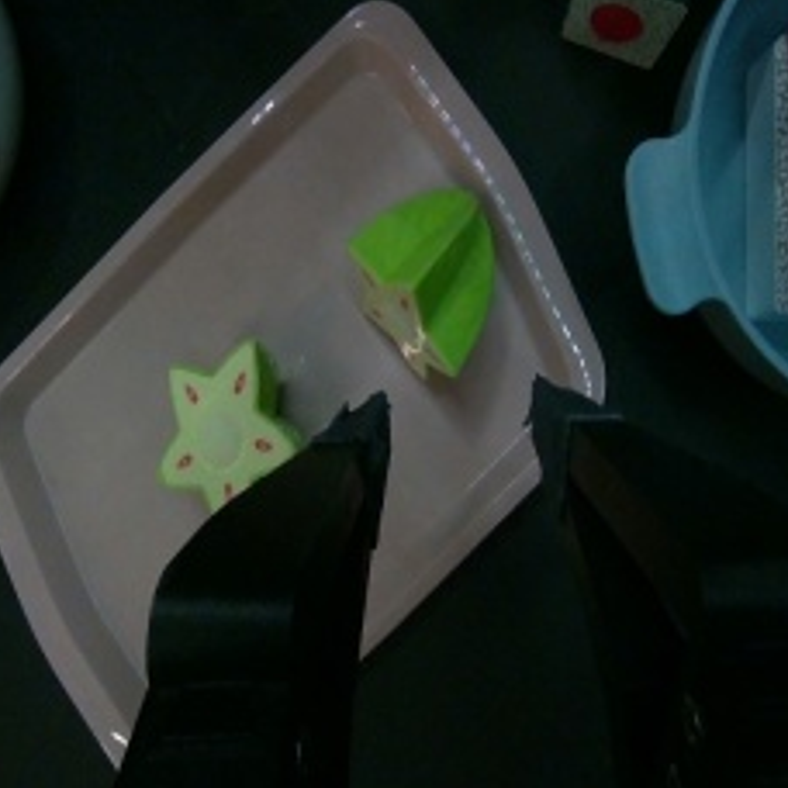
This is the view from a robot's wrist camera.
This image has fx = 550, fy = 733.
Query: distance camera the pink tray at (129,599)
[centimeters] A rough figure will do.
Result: It's roughly 20 cm from the lens.
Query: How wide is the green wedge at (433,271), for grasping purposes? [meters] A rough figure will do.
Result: Something like 0.05 m.
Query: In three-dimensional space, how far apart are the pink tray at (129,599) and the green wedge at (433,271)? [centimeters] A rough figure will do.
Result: Close to 15 cm.
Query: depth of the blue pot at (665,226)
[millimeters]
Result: Its depth is about 153 mm.
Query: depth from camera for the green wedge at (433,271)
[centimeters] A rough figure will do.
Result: The depth is 17 cm.
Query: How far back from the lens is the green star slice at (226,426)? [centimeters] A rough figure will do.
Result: About 17 cm from the camera.
